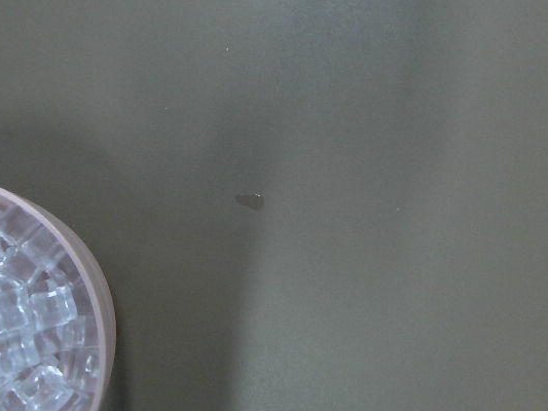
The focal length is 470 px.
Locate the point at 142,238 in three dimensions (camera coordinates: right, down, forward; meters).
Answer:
(-0.100, 0.025, 0.358)

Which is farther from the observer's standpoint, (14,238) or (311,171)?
(311,171)

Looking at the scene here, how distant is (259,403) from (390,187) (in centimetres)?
18.8

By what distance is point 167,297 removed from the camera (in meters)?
0.357

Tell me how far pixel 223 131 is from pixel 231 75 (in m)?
0.043

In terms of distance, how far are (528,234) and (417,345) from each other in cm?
11.7

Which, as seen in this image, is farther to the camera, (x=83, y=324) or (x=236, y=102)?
(x=236, y=102)

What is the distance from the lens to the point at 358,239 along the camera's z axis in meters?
0.357

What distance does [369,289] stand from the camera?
0.357 m

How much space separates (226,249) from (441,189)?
167 mm

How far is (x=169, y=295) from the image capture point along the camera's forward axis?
1.173 feet

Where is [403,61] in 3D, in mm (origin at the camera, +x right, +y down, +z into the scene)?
(98, -109, 359)

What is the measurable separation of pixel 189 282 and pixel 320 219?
0.358 feet

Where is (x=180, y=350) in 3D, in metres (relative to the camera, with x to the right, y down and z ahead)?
(-0.070, 0.109, 0.357)

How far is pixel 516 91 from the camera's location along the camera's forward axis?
35.8cm

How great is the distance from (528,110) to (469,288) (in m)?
0.141

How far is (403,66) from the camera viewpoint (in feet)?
1.177

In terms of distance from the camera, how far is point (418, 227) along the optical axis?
1.172 feet

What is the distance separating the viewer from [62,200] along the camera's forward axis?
1.178 ft

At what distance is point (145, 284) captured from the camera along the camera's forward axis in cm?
35.8

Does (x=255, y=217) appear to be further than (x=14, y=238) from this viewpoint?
Yes
